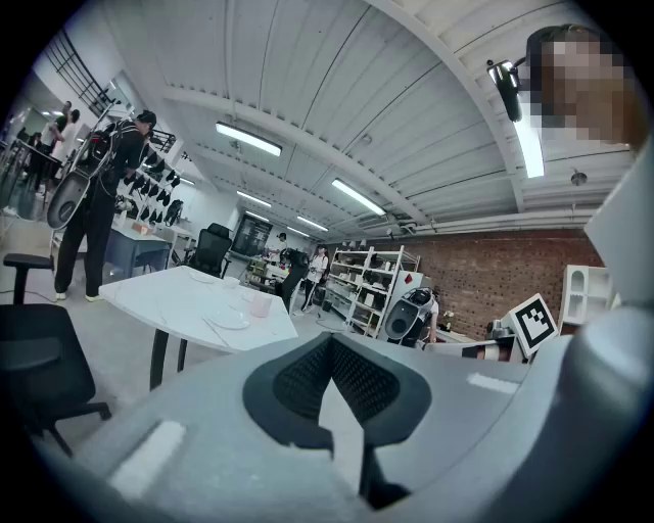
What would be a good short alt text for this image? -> Wide-angle gripper view of a busy indoor workspace with people, a white table and a brick wall.
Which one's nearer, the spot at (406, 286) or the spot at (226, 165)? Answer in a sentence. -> The spot at (406, 286) is nearer the lens.
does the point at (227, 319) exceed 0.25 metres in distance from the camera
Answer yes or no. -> Yes.
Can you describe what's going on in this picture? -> A fisheye view past a dark gripper shows a bright workshop-like room with a white table, office chairs, shelves and several people, some wearing bulky gear on their backs.
